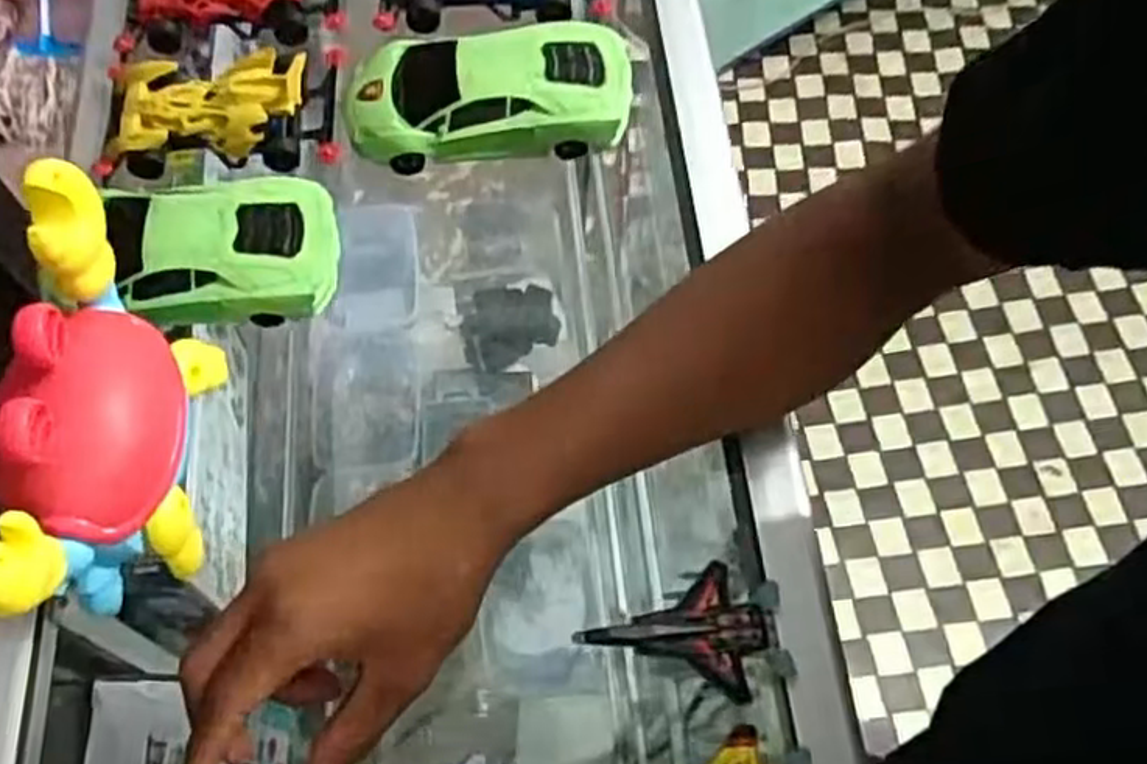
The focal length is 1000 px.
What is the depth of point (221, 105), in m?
0.573
